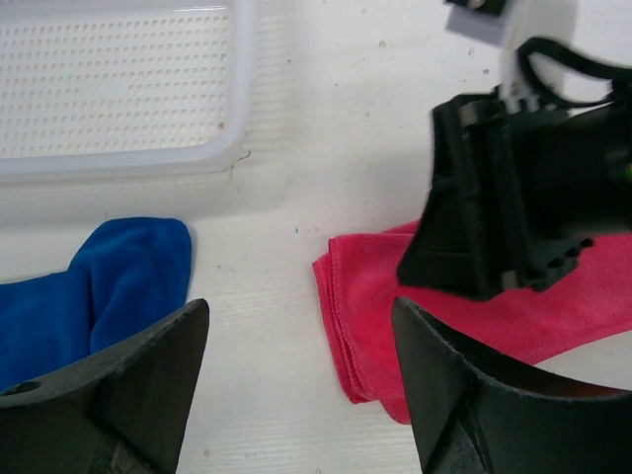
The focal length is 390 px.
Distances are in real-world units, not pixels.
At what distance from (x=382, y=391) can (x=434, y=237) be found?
149 mm

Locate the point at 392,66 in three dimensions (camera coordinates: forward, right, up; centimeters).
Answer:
(38.9, 7.1, 17.7)

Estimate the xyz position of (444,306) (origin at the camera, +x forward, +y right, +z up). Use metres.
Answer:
(0.326, 0.104, -0.056)

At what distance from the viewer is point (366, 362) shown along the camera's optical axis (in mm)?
318

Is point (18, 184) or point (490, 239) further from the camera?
point (18, 184)

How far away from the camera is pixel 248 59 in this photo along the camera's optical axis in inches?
11.12

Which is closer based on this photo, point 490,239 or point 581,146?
point 581,146

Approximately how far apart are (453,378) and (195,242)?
308 millimetres

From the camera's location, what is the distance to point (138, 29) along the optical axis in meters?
0.408

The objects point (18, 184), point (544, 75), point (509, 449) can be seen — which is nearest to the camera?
point (509, 449)

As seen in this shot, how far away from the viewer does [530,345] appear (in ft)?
1.035

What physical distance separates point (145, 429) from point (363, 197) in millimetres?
291

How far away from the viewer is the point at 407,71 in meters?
0.387

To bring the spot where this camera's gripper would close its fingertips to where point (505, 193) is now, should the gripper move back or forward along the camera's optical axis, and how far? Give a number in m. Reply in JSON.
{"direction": "forward", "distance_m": 0.027}

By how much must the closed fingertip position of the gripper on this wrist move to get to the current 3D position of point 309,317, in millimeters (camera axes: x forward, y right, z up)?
(186, -3, -43)

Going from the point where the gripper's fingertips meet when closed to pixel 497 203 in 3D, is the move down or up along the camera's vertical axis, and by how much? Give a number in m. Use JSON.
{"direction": "up", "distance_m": 0.042}

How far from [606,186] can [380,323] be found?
20.7cm

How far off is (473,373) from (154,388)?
7.7 cm

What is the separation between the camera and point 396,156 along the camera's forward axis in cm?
36.6

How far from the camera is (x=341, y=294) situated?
13.05 inches

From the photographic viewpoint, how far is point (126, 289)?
1.051 feet

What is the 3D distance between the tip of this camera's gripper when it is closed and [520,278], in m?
0.105

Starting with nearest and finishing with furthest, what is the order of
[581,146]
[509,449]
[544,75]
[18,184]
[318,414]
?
1. [509,449]
2. [581,146]
3. [544,75]
4. [318,414]
5. [18,184]

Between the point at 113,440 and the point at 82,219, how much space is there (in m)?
0.348

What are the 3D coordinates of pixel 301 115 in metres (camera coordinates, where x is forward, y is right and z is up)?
(0.381, -0.021, 0.124)

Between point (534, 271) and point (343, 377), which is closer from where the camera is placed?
point (534, 271)

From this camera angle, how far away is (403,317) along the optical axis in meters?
0.134
